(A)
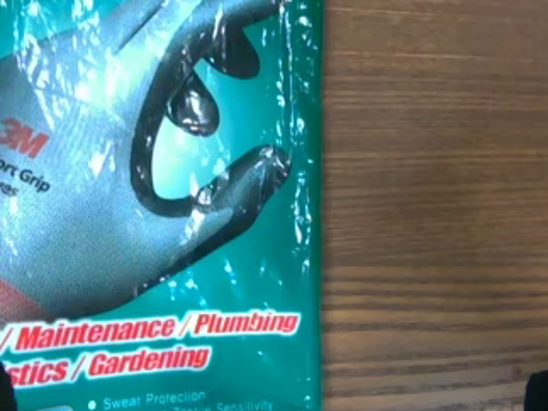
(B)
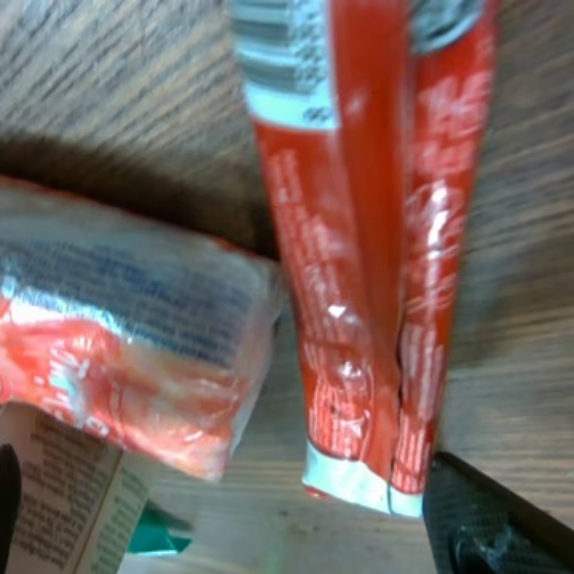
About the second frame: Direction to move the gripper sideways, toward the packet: left.
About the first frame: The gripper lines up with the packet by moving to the left.
